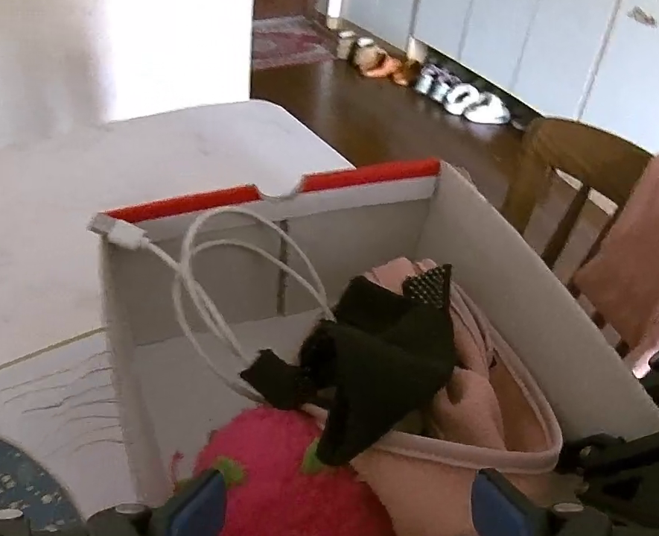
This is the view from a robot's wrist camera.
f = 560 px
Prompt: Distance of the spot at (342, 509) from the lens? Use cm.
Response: 20.4 centimetres

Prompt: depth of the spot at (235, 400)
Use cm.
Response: 31.6 centimetres

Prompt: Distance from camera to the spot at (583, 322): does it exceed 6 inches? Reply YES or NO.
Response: YES

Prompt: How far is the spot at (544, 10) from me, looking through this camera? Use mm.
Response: 1804 millimetres

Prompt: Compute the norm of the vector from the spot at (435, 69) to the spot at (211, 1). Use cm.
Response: 146.3 centimetres

